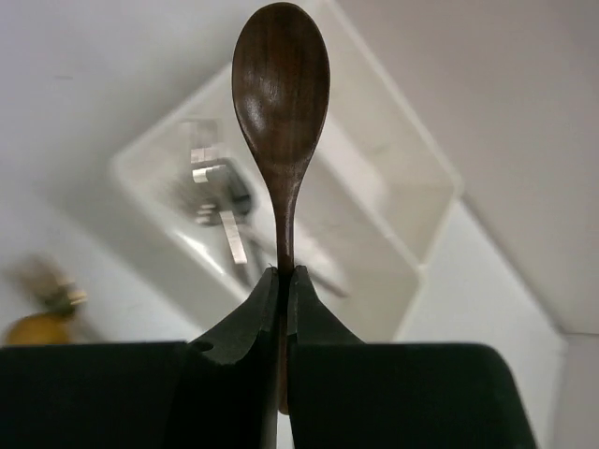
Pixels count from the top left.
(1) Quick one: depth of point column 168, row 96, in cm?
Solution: 34.7 cm
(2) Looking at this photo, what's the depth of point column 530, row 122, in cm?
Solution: 45.1 cm
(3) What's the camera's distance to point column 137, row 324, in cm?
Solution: 30.0 cm
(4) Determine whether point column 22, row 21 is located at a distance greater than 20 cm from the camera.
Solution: Yes
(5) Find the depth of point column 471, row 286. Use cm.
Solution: 57.4 cm
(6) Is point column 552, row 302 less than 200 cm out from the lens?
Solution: Yes
